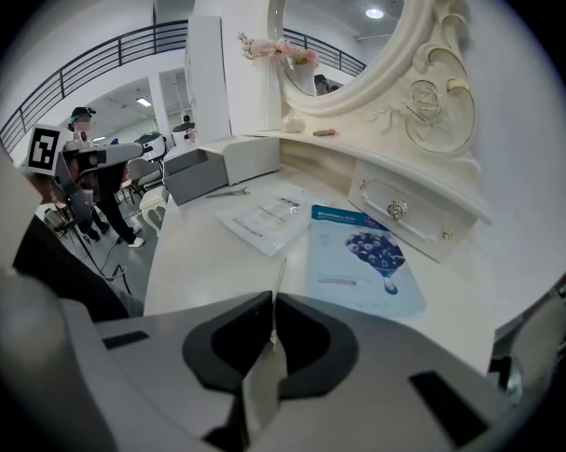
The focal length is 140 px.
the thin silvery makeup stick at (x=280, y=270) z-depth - 13 centimeters
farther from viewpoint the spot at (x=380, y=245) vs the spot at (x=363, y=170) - the spot at (x=363, y=170)
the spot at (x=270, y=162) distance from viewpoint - 31 centimeters
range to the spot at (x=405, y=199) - 13 centimeters
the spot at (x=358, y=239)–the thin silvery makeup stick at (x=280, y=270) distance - 10 centimeters
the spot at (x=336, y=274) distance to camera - 12 centimeters
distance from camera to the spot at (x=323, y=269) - 13 centimeters
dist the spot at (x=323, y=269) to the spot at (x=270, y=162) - 28 centimeters
